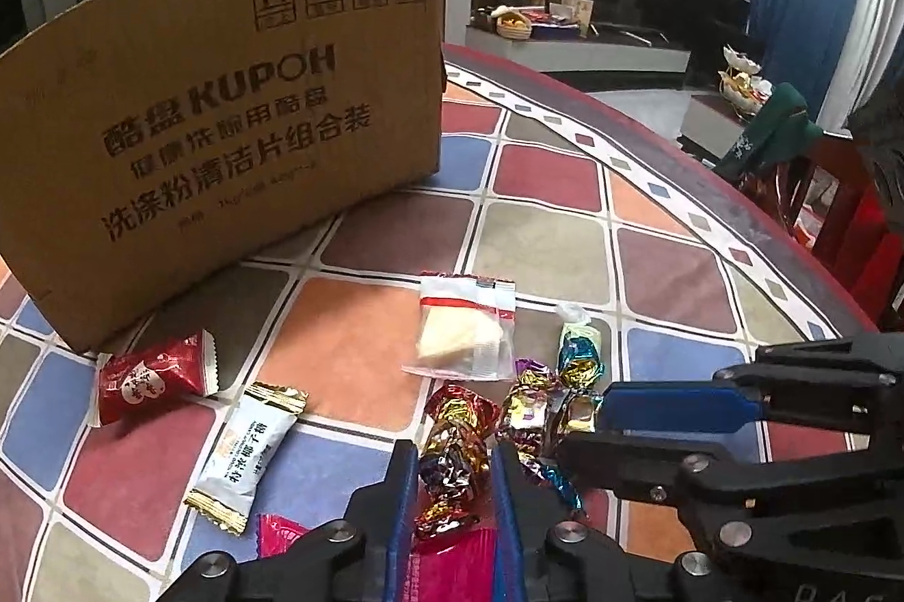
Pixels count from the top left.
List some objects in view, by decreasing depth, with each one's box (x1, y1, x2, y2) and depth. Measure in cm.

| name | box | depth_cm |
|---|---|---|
| clear plastic packet | [403, 274, 516, 381] | 16.4 |
| gold wrapped candy | [496, 359, 557, 476] | 13.4 |
| red snack packet | [89, 331, 217, 427] | 13.1 |
| gold wrapped candy | [414, 384, 500, 539] | 12.3 |
| white candy wrapper | [183, 383, 307, 536] | 12.1 |

